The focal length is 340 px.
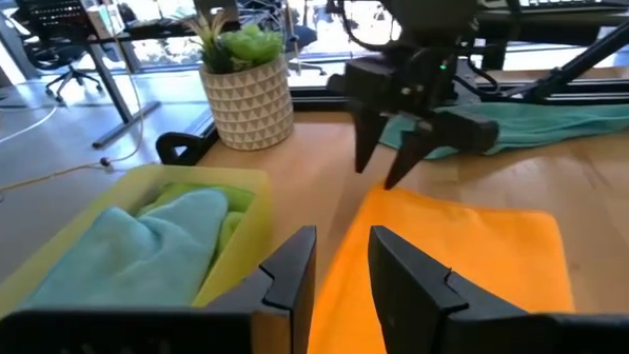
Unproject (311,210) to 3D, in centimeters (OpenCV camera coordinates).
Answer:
(-0.4, 4.1, 41.8)

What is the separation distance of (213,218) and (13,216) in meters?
2.481

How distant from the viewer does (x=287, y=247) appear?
0.277 feet

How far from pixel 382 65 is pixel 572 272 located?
253mm

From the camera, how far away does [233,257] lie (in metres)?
0.303

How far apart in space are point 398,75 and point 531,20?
65.1cm

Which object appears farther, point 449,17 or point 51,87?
point 51,87

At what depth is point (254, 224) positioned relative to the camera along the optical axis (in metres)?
0.344

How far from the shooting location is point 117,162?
2.455 metres

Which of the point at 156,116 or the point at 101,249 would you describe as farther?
the point at 156,116

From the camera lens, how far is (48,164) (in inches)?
100.25

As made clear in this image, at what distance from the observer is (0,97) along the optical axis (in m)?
3.824

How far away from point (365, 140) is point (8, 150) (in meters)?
3.609

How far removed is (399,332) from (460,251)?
0.289 m

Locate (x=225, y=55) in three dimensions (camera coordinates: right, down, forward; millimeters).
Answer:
(-125, -172, 482)

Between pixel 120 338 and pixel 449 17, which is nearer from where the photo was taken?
pixel 120 338

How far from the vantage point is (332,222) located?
0.396 metres

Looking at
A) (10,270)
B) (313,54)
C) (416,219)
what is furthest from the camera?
(313,54)

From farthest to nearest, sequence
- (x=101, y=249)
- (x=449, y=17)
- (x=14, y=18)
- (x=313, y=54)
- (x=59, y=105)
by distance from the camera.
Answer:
(x=59, y=105)
(x=313, y=54)
(x=14, y=18)
(x=101, y=249)
(x=449, y=17)

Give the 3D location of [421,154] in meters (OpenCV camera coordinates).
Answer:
(0.110, -0.023, 0.352)

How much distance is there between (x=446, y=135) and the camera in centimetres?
30.7

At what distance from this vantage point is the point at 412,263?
0.246ft

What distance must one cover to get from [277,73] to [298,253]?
466 millimetres
